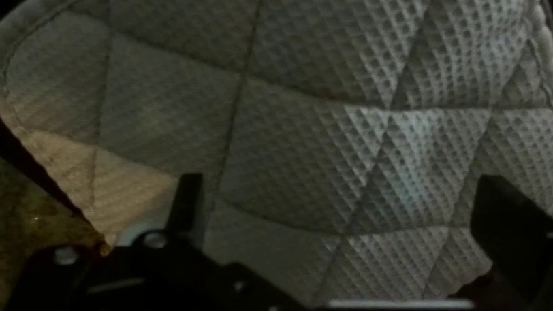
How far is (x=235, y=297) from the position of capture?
89 millimetres

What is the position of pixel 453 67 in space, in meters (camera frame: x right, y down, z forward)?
(0.056, -0.028, 0.161)

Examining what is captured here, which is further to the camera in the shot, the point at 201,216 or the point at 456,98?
the point at 456,98

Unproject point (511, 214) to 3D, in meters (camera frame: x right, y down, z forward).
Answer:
(0.064, 0.016, 0.142)

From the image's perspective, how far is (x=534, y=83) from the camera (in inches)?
6.85

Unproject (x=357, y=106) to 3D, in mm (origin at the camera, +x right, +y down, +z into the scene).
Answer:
(26, -16, 162)

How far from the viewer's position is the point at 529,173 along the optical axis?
19.1 cm

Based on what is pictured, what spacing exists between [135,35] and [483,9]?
107 mm

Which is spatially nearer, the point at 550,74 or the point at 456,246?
the point at 550,74

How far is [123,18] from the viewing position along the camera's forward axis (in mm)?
156

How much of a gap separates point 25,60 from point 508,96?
0.544ft

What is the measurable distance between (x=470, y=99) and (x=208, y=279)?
0.117m

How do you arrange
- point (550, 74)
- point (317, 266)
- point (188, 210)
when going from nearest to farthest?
point (188, 210)
point (550, 74)
point (317, 266)

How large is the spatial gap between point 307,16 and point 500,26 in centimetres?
5.9

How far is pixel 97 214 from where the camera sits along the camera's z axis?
0.673ft

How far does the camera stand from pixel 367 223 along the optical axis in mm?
189

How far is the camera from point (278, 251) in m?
0.197

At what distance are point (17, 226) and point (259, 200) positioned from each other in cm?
22.9

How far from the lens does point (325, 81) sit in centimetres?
15.9

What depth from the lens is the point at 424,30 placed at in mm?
152

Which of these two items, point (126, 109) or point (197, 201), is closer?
point (197, 201)

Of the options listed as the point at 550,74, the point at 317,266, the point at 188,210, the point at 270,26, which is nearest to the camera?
the point at 188,210
